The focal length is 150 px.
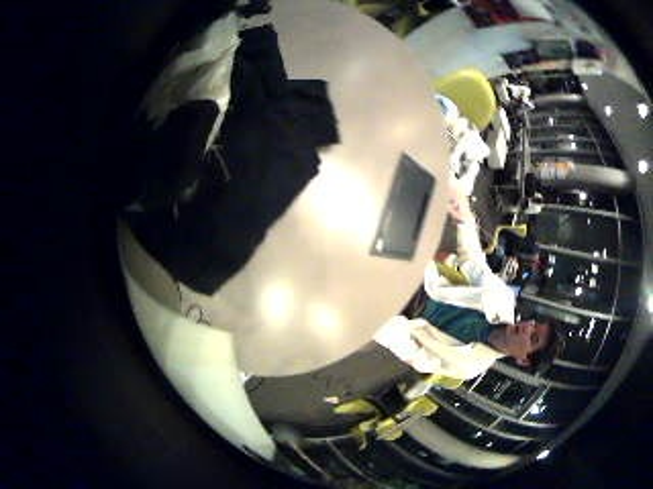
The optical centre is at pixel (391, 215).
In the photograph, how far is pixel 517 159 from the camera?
119.26 inches

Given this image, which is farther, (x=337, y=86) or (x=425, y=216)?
(x=425, y=216)

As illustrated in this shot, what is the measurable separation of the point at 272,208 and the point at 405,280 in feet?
1.095

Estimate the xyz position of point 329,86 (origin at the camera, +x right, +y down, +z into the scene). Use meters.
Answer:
(-0.111, -0.230, 0.209)

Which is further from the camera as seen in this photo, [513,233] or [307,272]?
[513,233]

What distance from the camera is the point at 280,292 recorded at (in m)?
0.203

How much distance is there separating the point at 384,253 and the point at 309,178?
20.9cm

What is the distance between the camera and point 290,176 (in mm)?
189

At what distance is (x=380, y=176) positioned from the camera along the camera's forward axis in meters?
0.300

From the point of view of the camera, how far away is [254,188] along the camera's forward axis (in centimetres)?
15.9

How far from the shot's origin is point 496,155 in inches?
81.44

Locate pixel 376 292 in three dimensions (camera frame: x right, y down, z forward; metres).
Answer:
(-0.035, 0.176, 0.325)

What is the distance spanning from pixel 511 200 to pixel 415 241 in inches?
133.65

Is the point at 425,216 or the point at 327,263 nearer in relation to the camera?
the point at 327,263

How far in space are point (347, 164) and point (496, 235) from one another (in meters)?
2.148

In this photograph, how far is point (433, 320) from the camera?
626 mm

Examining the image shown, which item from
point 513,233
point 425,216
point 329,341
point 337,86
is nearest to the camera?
point 337,86

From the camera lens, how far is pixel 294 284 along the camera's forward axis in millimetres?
218

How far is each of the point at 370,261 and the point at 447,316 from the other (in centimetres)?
56.7

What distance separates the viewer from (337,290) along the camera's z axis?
0.267m

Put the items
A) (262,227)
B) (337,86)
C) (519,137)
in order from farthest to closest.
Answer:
(519,137) > (337,86) > (262,227)

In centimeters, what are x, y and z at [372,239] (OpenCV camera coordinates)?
(-3.9, 4.9, 30.5)

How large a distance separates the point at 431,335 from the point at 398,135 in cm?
80.3
